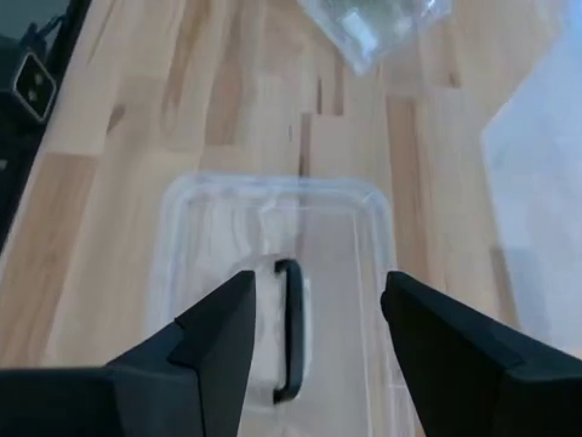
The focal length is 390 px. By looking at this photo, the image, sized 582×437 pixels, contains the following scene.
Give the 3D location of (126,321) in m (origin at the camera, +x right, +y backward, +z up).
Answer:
(-0.122, -0.290, -0.076)

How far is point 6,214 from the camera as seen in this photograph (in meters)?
0.311

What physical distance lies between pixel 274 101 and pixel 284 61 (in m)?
0.054

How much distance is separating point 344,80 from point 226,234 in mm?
207

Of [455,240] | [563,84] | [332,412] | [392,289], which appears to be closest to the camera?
[392,289]

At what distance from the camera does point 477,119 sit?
1.332 ft

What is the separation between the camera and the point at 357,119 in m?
0.389

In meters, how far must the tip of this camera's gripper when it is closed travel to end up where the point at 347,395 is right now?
0.212

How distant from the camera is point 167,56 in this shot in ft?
1.293

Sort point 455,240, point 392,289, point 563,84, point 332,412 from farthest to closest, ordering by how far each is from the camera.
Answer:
point 563,84, point 455,240, point 332,412, point 392,289

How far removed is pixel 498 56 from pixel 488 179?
0.554 feet

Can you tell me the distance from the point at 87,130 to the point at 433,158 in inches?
12.70

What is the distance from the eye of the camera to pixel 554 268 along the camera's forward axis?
1.141ft

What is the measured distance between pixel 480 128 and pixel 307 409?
0.317 m

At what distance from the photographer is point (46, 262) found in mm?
300

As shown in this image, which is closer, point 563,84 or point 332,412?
point 332,412

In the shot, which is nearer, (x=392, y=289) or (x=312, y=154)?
(x=392, y=289)

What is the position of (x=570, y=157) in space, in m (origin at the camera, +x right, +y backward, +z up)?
(0.285, -0.401, 0.062)

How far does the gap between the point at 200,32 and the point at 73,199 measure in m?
0.218

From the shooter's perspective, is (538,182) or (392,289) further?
(538,182)

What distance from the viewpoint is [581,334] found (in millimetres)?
327

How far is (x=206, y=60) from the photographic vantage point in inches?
15.66

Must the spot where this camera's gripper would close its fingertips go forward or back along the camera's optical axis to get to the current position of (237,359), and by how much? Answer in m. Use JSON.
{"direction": "back", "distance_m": 0.027}

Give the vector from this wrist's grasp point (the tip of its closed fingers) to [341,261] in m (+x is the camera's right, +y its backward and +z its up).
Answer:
(0.032, -0.219, -0.017)

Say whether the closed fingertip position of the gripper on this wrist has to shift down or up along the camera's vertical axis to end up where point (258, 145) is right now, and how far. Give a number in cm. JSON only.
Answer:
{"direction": "up", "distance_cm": 8.7}

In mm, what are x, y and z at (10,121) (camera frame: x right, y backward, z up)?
(-237, -326, 81)

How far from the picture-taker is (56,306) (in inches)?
11.35
